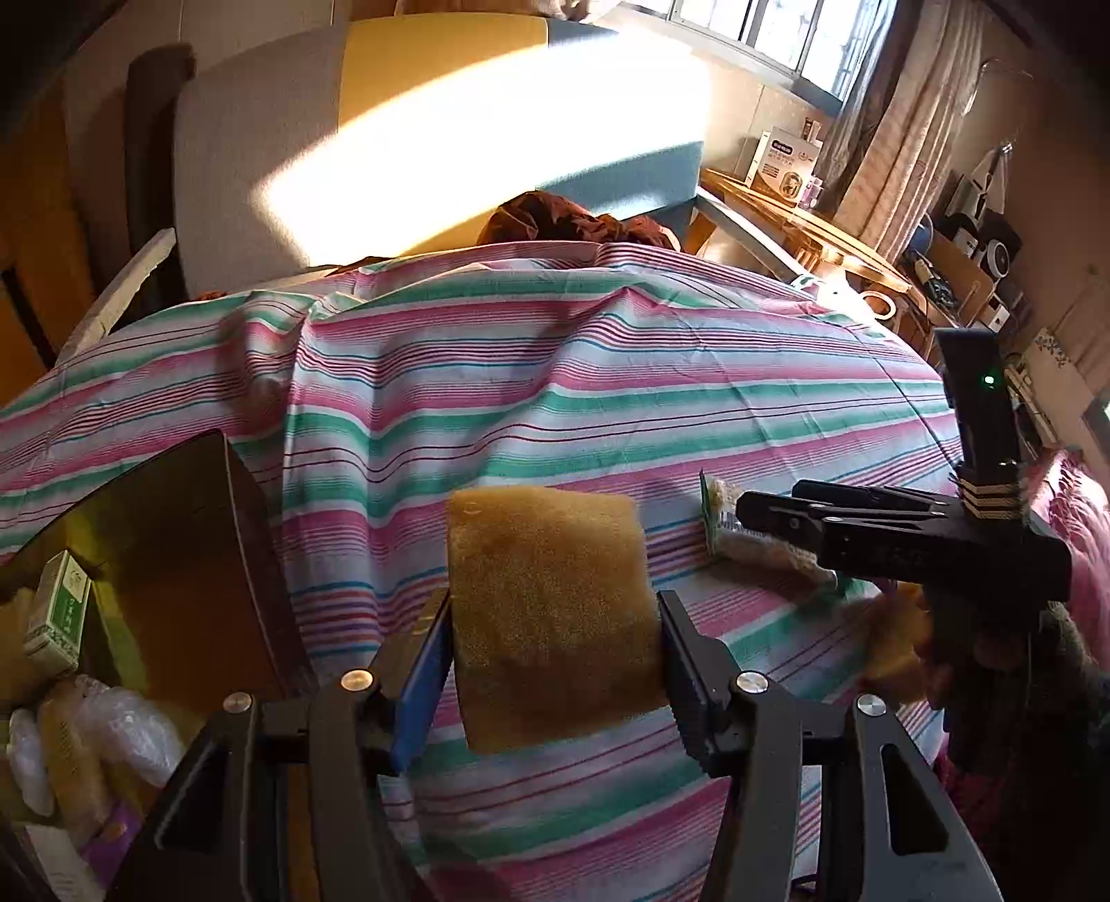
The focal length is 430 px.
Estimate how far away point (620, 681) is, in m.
0.096
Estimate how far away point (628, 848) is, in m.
0.134
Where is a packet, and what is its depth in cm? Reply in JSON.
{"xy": [736, 535], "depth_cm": 21.6}
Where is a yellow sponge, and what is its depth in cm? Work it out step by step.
Location: (549, 618)
Edges: (451, 623), (656, 605)
Span in the image = sqrt((656 - 451)^2 + (623 - 605)^2) = 206 px
Actual span ≈ 5.3 cm
Distance = focal length * actual span / span in the image = 430 * 5.3 / 206 = 11.1 cm
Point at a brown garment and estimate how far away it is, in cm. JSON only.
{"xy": [569, 218], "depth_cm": 50.7}
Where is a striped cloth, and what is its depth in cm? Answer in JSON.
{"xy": [625, 416], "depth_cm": 28.3}
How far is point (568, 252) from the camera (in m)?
0.380
